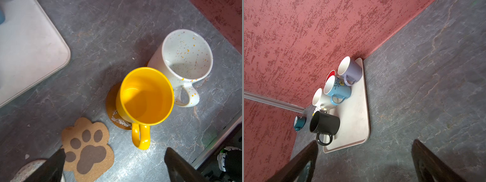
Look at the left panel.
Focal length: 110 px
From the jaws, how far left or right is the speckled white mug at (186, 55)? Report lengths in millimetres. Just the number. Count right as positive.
154
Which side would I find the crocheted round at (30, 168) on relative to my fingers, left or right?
left
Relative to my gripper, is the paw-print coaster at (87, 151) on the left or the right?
left
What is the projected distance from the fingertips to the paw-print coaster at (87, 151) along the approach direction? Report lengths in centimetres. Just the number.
9.2
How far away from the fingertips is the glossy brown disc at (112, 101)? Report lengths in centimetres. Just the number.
15.9
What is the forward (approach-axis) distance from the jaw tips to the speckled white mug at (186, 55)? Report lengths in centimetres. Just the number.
16.9
